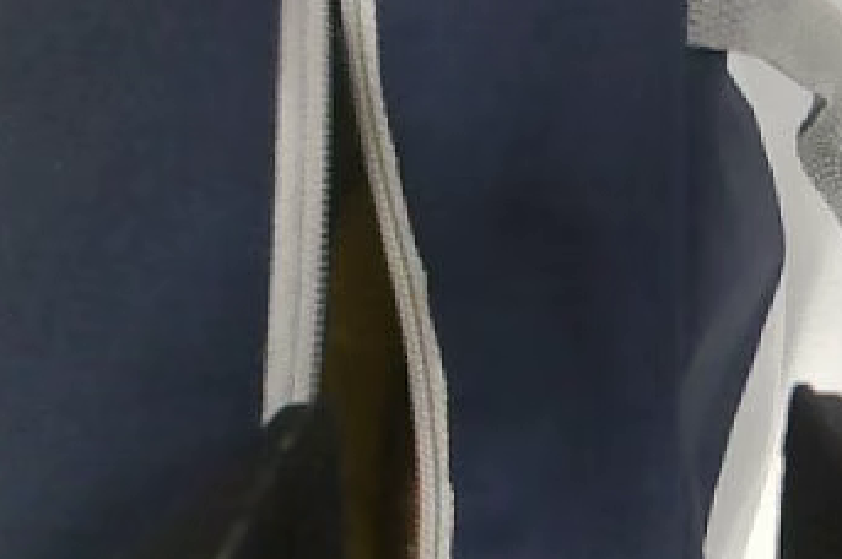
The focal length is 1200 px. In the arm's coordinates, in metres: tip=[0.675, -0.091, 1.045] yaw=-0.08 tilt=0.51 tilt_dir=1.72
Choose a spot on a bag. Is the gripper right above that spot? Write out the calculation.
Bag: at (536, 177)
Spot straight below the gripper: (641, 364)
Gap right in the picture ≈ -0.006 m
Gap up in the picture ≈ 0.034 m
Picture right, in the arm's axes = (cos(yaw), sin(yaw)) = (cos(-0.08), sin(-0.08)) = (0.997, -0.080)
Picture up, in the arm's axes = (-sin(yaw), cos(yaw)) = (0.080, 0.997)
Move = gap right · picture right + gap up · picture up = -0.006 · (0.997, -0.080) + 0.034 · (0.080, 0.997) = (-0.003, 0.034) m
Goal = tip + move = (0.675, -0.091) + (-0.003, 0.034) = (0.672, -0.057) m
Distance to move = √((-0.003)² + 0.034²) = 0.034 m
Lined up (within 0.02 m)? 0.034 ≥ 0.02, so no
